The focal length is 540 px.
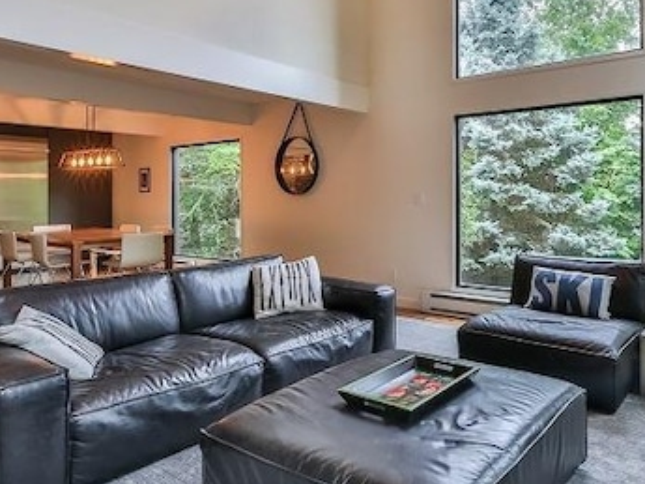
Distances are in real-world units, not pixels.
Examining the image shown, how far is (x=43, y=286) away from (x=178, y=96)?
3539mm

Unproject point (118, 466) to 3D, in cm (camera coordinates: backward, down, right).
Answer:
(-252, 92, -81)

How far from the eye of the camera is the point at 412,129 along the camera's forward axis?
554cm

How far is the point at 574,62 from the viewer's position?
168 inches

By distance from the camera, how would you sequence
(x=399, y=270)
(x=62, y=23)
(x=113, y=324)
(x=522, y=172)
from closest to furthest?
1. (x=113, y=324)
2. (x=62, y=23)
3. (x=522, y=172)
4. (x=399, y=270)

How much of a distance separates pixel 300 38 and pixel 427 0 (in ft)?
4.52

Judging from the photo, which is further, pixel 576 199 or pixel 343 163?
pixel 343 163

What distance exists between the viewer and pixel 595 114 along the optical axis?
427 cm

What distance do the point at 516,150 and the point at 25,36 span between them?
3878 millimetres

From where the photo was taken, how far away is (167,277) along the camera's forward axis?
3.56 meters

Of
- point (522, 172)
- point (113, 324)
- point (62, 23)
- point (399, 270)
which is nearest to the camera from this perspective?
point (113, 324)

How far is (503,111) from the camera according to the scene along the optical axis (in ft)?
15.8

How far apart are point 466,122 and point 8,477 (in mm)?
4390

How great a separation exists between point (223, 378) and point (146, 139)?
730 cm

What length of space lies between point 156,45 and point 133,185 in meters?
5.77

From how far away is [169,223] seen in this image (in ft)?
29.6

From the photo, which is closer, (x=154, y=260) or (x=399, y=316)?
(x=399, y=316)

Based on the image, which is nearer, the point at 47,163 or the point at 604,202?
the point at 604,202

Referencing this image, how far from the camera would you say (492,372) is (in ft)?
7.69

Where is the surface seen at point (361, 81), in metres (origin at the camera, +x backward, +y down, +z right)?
(-5.83, -1.78, 0.45)

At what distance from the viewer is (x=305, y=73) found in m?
5.30

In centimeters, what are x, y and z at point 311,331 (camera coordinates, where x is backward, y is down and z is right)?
(-331, 52, -4)

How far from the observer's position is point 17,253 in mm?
6787
